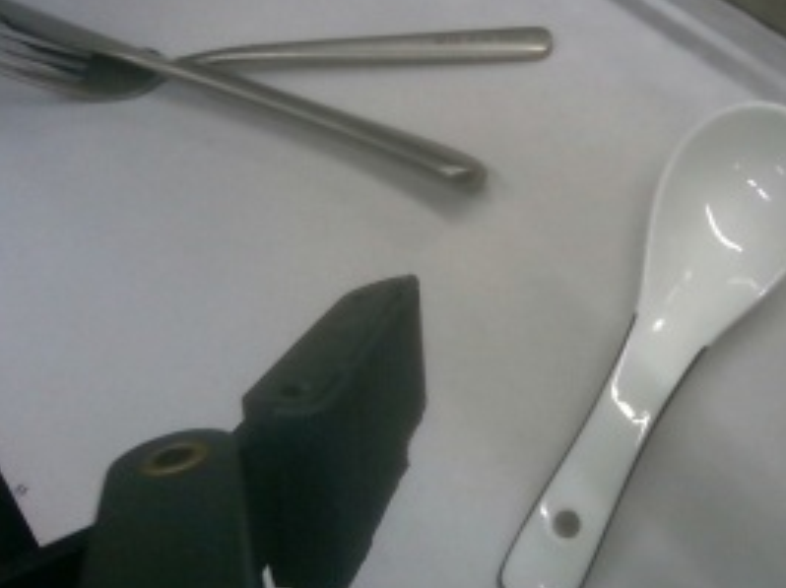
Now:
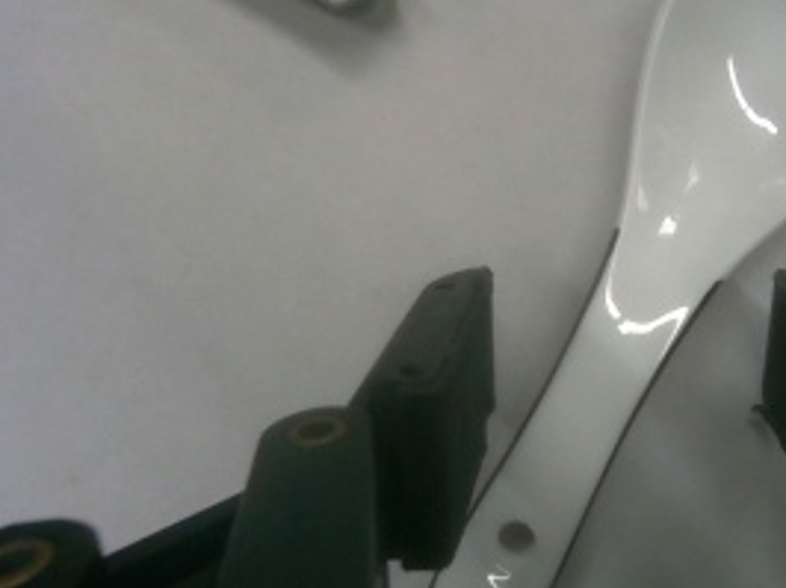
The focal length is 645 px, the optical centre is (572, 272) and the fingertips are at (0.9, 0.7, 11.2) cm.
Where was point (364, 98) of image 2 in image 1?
[462, 236]
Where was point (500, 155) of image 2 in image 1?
[554, 272]
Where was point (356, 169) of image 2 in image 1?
[453, 282]
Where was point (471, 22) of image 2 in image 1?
[536, 189]
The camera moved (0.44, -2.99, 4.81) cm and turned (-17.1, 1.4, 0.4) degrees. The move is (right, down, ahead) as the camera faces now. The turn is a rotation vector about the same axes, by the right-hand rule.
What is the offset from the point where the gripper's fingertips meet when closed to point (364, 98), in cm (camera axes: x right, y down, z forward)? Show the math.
In image 1: (462, 236)
Lens distortion: small
With the camera's turn undone = (462, 236) rotated by (17.1, -1.4, -0.4) degrees = (437, 34)
Shift in x = 437 − 364 = 73 px
Pixels from centre = 437 − 572 = -135 px
Depth = (focal length × move right − pixels from centre × move ahead) / shift = (645 × 0.44 − (-135) × 4.81) / 73 = (283.8 − (-649.35)) / 73 = 933.15 / 73 = 12.8 cm
Right of the camera = (x − centre x) × depth / focal length = (364 − 572) × 12.8 / 645 = -4.1 cm
Down from the camera = (y − centre y) × depth / focal length = (98 − 272) × 12.8 / 645 = -3.5 cm
Offset = (right, down, depth) − fingertips = (-4.1, -3.5, 12.8) − (0.9, 0.7, 11.2) = (-5.0, -4.2, 1.6) cm
Is that point where the fingertips would close? no
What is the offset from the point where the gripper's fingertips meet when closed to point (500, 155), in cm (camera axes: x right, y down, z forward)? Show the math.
In image 1: (554, 272)
Lens distortion: small
With the camera's turn undone = (554, 272) rotated by (17.1, -1.4, -0.4) degrees = (536, 74)
Shift in y = 74 − 155 = -81 px
Pixels from centre = 74 − 272 = -198 px
Depth = (focal length × move down − pixels from centre × move ahead) / shift = (645 × (-2.99) − (-198) × 4.81) / (-81) = (-1928.55 − (-952.38)) / (-81) = -976.17 / (-81) = 12.1 cm
Right of the camera = (x − centre x) × depth / focal length = (500 − 572) × 12.1 / 645 = -1.4 cm
Down from the camera = (y − centre y) × depth / focal length = (155 − 272) × 12.1 / 645 = -2.2 cm
Offset = (right, down, depth) − fingertips = (-1.4, -2.2, 12.1) − (0.9, 0.7, 11.2) = (-2.3, -2.9, 0.9) cm
Is that point where the fingertips would close? no
